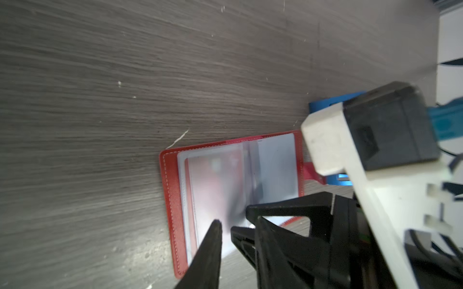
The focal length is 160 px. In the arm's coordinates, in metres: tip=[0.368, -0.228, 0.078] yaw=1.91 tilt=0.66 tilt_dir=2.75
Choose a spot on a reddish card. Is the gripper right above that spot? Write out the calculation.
Reddish card: pixel (215, 184)
Going straight down, the gripper lands at: (202, 199)
Error right in the picture ≈ 0.013 m
Error up in the picture ≈ 0.011 m
Picture right, in the arm's axes = (cos(yaw), sin(yaw)) = (cos(1.91), sin(1.91)) = (-0.333, 0.943)
Picture up, in the arm's axes = (-sin(yaw), cos(yaw)) = (-0.943, -0.333)
Move = error right × picture right + error up × picture up = 0.013 × (-0.333, 0.943) + 0.011 × (-0.943, -0.333) = (-0.015, 0.009) m
Goal = tip + move = (0.368, -0.228) + (-0.015, 0.009) = (0.353, -0.219) m
Length of the move = √((-0.015)² + 0.009²) = 0.017 m
Lined up (within 0.02 m)? 0.017 < 0.02, so yes
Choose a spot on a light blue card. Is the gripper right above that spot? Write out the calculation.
Light blue card: pixel (275, 165)
Going straight down, the gripper lands at: (202, 199)
Error right in the picture ≈ 0.087 m
Error up in the picture ≈ 0.023 m
Picture right, in the arm's axes = (cos(yaw), sin(yaw)) = (cos(1.91), sin(1.91)) = (-0.333, 0.943)
Picture up, in the arm's axes = (-sin(yaw), cos(yaw)) = (-0.943, -0.333)
Move = error right × picture right + error up × picture up = 0.087 × (-0.333, 0.943) + 0.023 × (-0.943, -0.333) = (-0.051, 0.074) m
Goal = tip + move = (0.368, -0.228) + (-0.051, 0.074) = (0.317, -0.154) m
Length of the move = √((-0.051)² + 0.074²) = 0.090 m
Lined up (within 0.02 m)? 0.090 ≥ 0.02, so no
